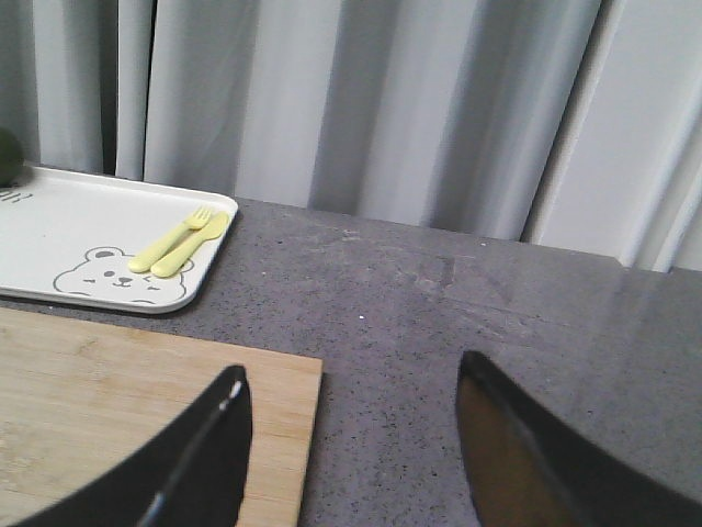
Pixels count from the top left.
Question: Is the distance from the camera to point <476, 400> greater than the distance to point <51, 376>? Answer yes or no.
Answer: No.

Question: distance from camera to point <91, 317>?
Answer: 17.7 inches.

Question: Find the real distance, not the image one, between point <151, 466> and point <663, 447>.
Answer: 17.8 inches.

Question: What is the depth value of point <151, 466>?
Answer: 3.0 inches.

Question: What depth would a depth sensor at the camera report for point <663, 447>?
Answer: 16.5 inches.

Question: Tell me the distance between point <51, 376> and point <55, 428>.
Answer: 1.9 inches.

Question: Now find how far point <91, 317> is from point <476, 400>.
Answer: 16.7 inches.

